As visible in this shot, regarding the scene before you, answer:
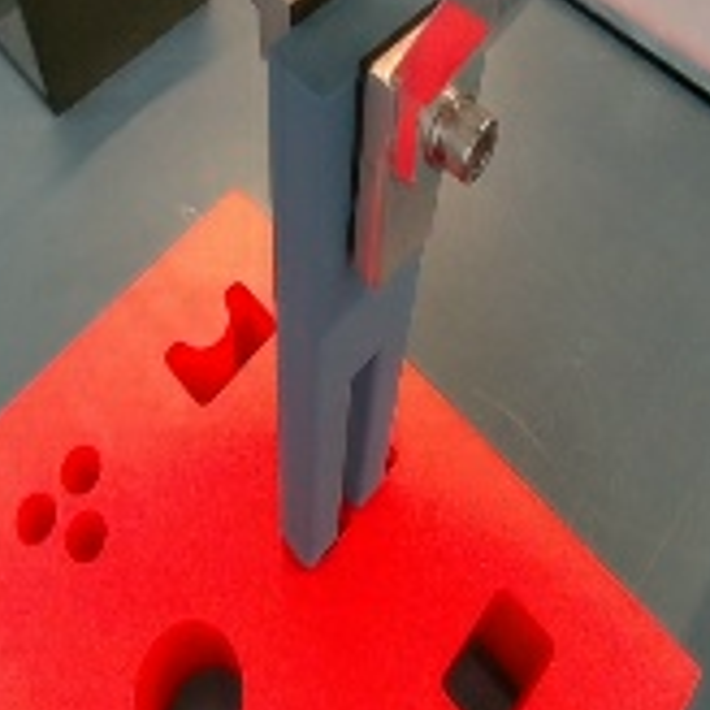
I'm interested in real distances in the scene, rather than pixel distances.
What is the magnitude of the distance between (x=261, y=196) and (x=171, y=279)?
0.326ft

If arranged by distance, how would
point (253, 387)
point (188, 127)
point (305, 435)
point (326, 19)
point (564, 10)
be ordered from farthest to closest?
point (564, 10)
point (188, 127)
point (253, 387)
point (305, 435)
point (326, 19)

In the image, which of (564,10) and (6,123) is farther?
(564,10)

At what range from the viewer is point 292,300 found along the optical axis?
15.0cm

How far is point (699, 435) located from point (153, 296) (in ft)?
0.82

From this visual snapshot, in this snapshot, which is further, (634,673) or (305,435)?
(634,673)

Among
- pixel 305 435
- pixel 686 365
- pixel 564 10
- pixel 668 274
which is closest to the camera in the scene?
pixel 305 435

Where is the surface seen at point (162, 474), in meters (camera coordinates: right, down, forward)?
(-0.072, 0.033, 0.247)

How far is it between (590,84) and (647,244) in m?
0.09

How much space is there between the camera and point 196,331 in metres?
0.27

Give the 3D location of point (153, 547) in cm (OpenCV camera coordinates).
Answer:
(-7.1, 5.1, 23.6)

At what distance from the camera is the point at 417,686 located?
22.3 cm

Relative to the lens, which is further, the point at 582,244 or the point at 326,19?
the point at 582,244

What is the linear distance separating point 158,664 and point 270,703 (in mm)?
44

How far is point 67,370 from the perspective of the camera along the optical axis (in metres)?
0.26

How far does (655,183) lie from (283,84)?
32.4 centimetres

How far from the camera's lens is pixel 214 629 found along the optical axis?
23.0 cm

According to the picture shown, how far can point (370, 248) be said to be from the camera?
5.40 inches

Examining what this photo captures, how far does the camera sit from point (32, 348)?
323mm

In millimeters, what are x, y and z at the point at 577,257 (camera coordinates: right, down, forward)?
(116, -38, 363)

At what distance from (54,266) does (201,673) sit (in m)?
0.18

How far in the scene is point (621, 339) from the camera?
34.3cm

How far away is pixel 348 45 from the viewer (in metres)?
0.12
